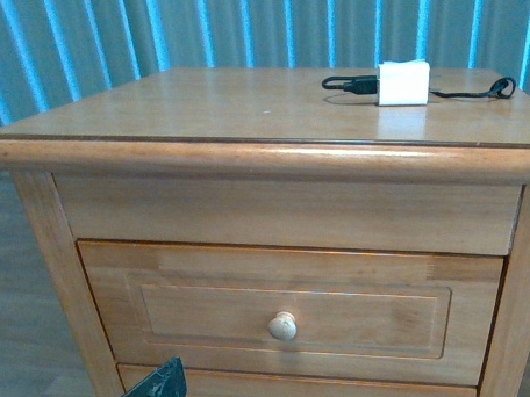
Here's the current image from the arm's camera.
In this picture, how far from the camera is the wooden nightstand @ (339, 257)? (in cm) 38.8 centimeters.
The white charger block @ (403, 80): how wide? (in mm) 46 millimeters.
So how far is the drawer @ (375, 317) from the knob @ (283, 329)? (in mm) 85 millimeters.
